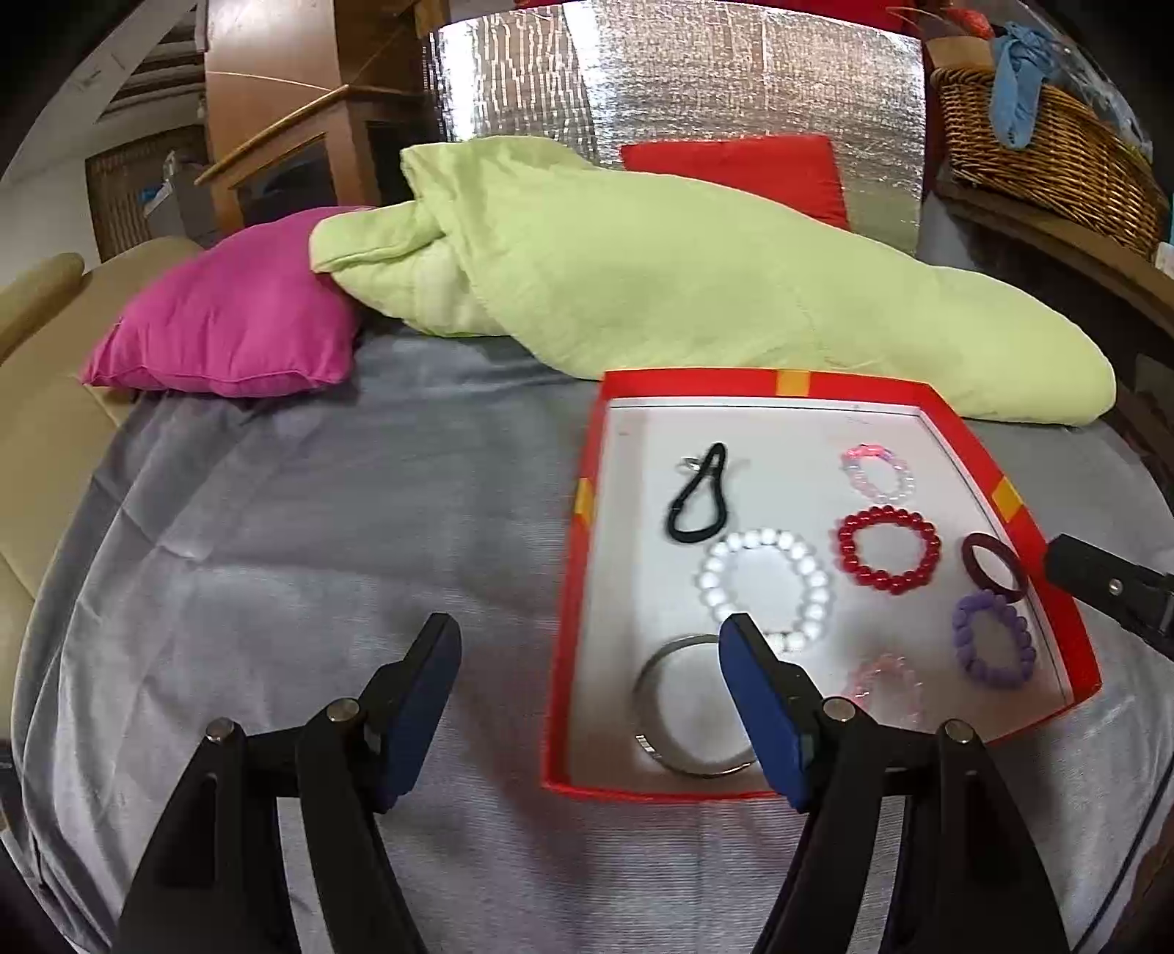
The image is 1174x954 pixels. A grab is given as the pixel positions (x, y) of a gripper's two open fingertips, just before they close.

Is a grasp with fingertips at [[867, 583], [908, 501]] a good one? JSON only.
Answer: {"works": false, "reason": "finger_hits_object"}

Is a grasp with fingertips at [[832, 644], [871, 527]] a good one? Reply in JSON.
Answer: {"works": false, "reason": "finger_hits_object"}

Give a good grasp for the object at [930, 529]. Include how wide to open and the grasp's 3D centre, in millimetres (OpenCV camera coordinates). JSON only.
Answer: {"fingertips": [[818, 522], [954, 574]], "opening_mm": 87, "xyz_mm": [160, 23, 200]}

